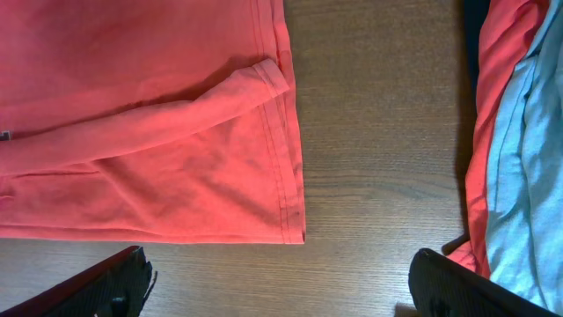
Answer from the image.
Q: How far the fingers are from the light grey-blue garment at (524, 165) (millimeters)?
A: 227 mm.
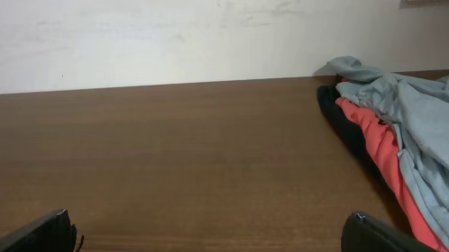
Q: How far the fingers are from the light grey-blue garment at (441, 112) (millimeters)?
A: 378 mm.
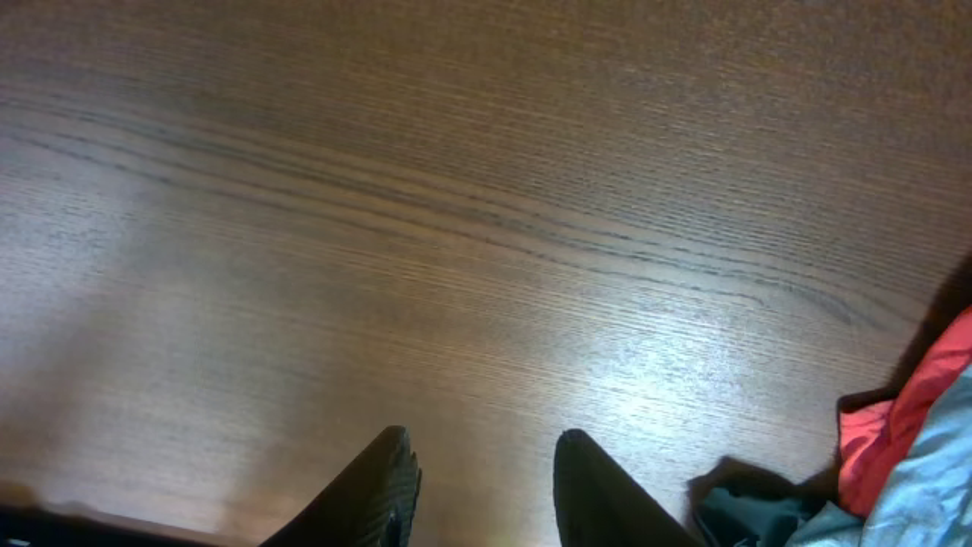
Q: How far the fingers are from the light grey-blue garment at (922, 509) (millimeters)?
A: 304 mm.
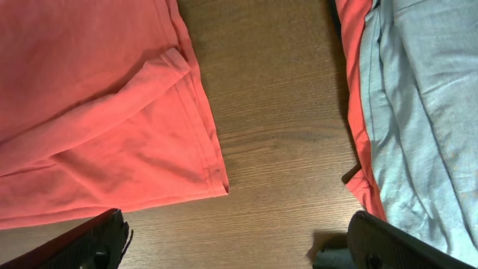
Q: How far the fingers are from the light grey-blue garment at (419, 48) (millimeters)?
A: 204 mm.
